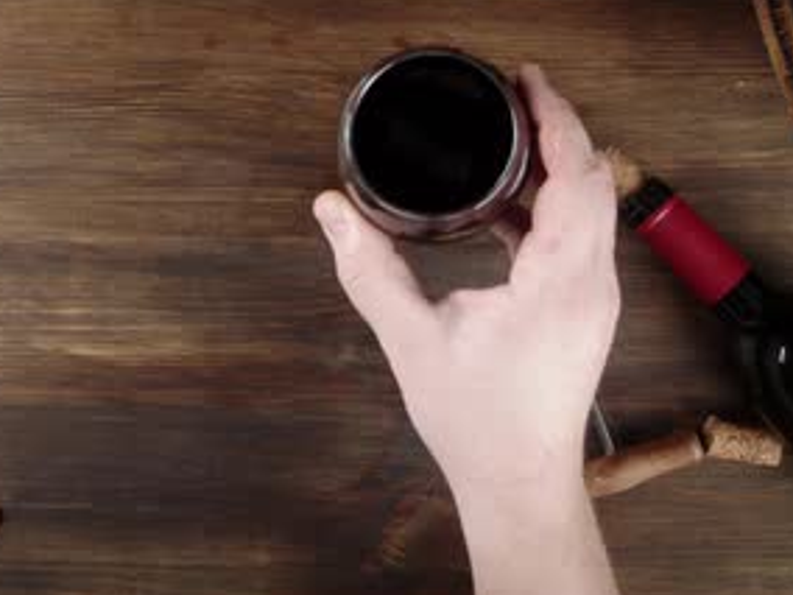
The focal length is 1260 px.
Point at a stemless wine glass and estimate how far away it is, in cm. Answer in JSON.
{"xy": [434, 143], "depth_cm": 63.1}
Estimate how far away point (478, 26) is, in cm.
82.1
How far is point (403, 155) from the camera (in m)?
0.62
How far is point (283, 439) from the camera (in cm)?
82.8
